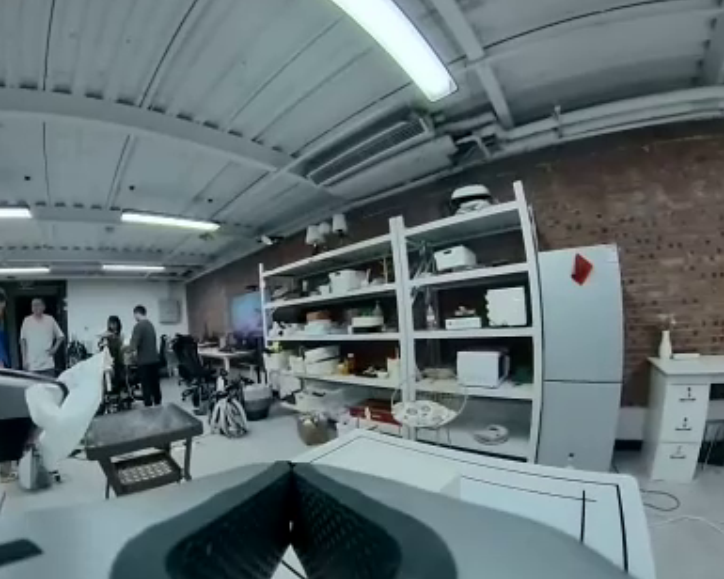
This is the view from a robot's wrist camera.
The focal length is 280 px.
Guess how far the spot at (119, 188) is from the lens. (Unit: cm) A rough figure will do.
About 244 centimeters.
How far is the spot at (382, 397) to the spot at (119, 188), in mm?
About 3828 millimeters.
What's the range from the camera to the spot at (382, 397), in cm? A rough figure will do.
About 301 centimeters.
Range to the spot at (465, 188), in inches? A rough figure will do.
About 83 inches.
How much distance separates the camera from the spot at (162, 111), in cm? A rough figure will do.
About 170 centimeters.
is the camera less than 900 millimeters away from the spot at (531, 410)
No.
